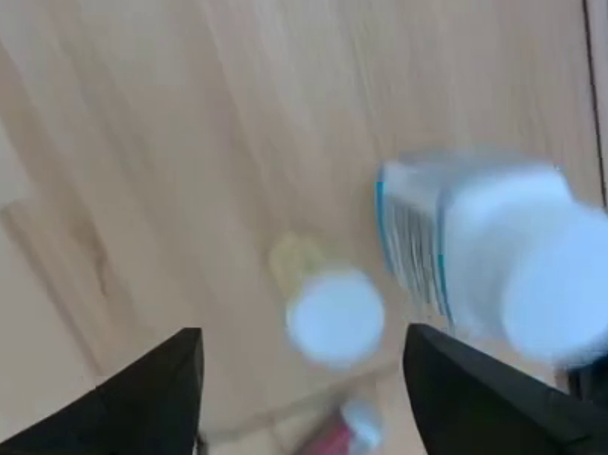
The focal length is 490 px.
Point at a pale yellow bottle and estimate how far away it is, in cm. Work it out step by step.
Pixel: (335, 307)
Edge pixels: (287, 309), (374, 285)
Apparent span = sqrt((374 - 287)**2 + (309 - 285)**2) = 90 px
True span ~ 2.5 cm
Distance = focal length * true span / apparent span = 490 * 2.5 / 90 = 13.6 cm
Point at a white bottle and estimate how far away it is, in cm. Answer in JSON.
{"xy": [514, 258], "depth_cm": 11.5}
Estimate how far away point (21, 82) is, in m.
0.198
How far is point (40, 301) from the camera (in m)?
0.232
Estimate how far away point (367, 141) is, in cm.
18.3
